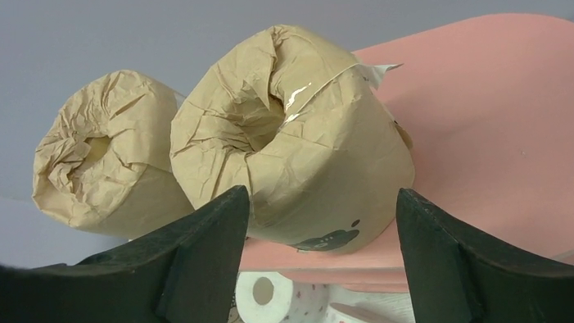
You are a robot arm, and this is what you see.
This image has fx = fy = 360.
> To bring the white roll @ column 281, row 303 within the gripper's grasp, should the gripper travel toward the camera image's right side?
no
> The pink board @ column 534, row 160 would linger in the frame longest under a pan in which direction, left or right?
right
